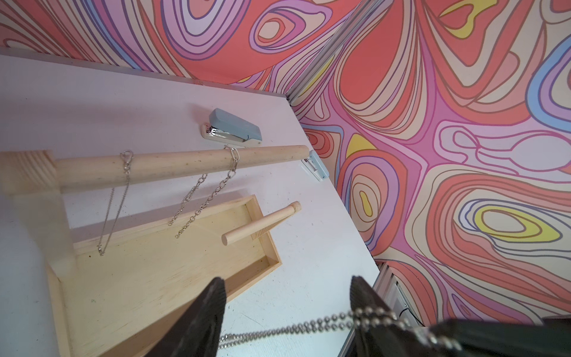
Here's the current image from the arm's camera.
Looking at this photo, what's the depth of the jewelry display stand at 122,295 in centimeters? 26.7
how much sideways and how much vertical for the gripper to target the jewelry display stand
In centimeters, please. left: 22.1; down: 16.7
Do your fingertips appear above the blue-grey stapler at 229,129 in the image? no
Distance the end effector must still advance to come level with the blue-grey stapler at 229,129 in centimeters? 40.5
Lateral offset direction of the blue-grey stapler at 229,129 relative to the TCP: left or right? left
